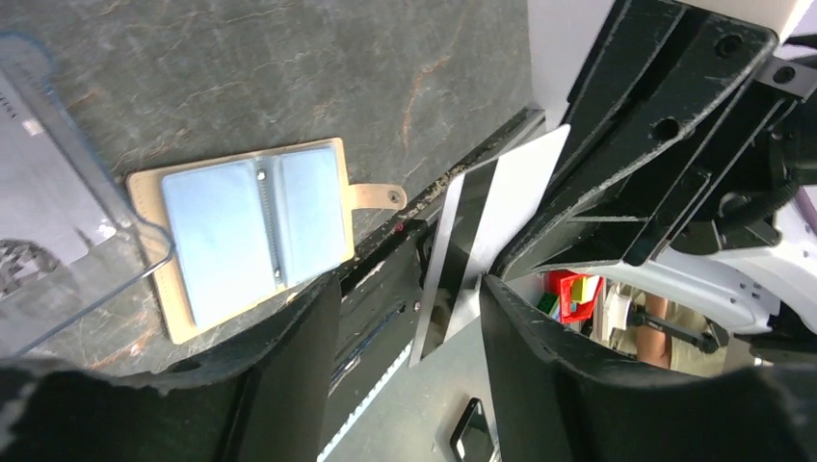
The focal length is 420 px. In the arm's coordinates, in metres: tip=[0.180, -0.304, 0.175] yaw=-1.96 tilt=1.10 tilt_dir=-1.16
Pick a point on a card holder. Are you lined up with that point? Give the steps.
Card holder: pixel (253, 207)
Going straight down, the gripper lands at: (409, 284)
Offset right in the picture ~ 0.043 m, ignoring height (the point only appears left of the landing spot because of the viewpoint)
Offset up in the picture ~ 0.011 m
Picture right, in the arm's axes = (cos(yaw), sin(yaw)) = (cos(-1.96), sin(-1.96)) = (-0.379, -0.925)
Picture up, in the arm's axes = (-sin(yaw), cos(yaw)) = (0.925, -0.379)
Move = offset right * picture right + offset up * picture up = 0.043 * (-0.379, -0.925) + 0.011 * (0.925, -0.379) = (-0.006, -0.044) m
Target = tip + move = (0.180, -0.304) + (-0.006, -0.044) = (0.174, -0.348) m
Distance to move = sqrt((-0.006)**2 + (-0.044)**2) = 0.044 m
Lined up (within 0.02 m)? 0.044 >= 0.02, so no
